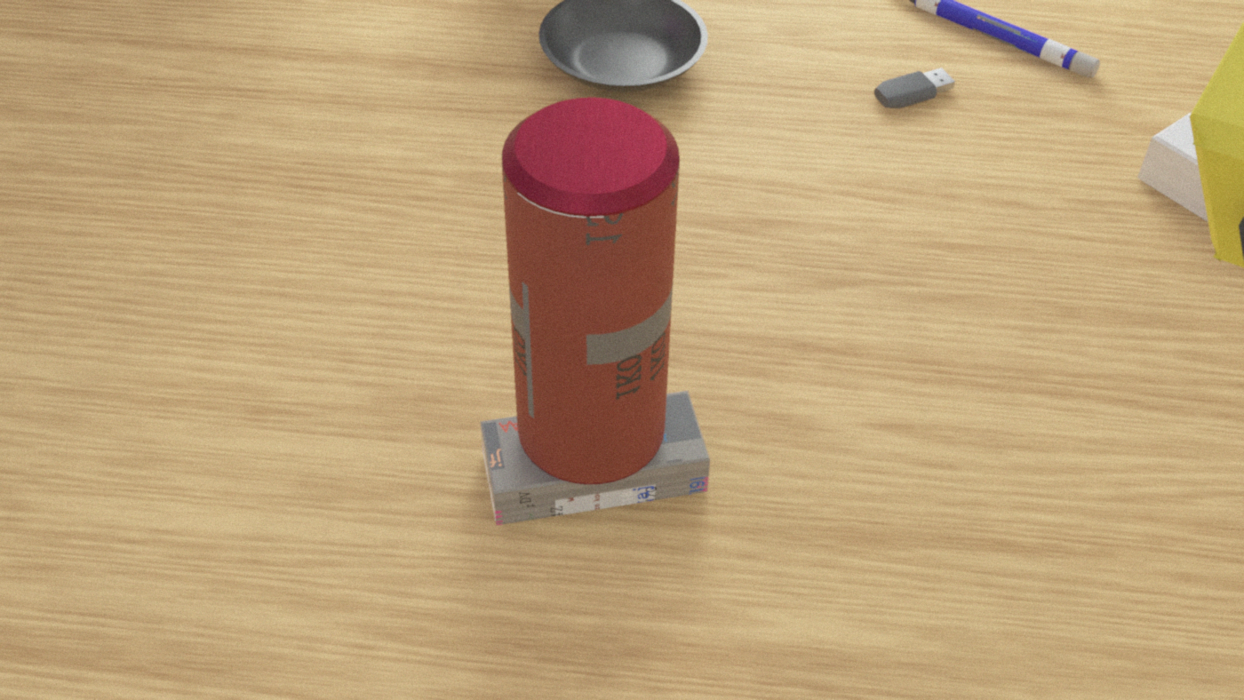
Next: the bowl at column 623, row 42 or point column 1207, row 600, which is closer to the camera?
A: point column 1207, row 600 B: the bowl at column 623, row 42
A: point column 1207, row 600
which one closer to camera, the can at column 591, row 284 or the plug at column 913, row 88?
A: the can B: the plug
A: the can
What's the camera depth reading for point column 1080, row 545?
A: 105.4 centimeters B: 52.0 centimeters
B: 52.0 centimeters
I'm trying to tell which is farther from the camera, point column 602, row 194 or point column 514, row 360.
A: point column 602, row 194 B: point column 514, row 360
B: point column 514, row 360
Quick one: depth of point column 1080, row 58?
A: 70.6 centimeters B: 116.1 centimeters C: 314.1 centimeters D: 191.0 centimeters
A: 70.6 centimeters
